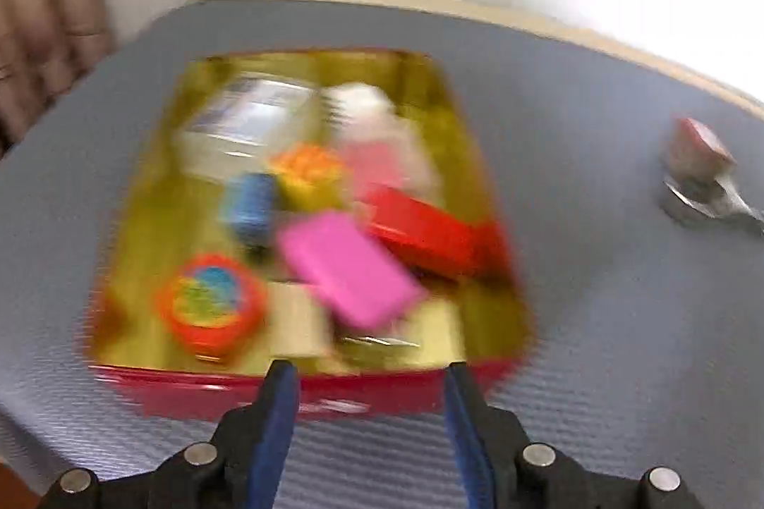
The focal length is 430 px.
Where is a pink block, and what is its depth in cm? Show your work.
Location: (348, 273)
Endpoints: (318, 298), (377, 242)
Apparent size = √((377 − 318)² + (298 − 242)²) = 81 px
Real size ≈ 3.6 cm
Distance from the camera = focal length × real size / apparent size = 430 × 3.6 / 81 = 19.1 cm
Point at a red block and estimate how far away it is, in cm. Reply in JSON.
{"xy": [426, 227], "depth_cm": 21.2}
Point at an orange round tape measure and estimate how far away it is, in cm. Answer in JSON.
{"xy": [211, 305], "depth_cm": 18.8}
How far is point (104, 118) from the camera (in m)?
0.32
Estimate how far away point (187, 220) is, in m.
0.24
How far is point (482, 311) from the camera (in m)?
0.21
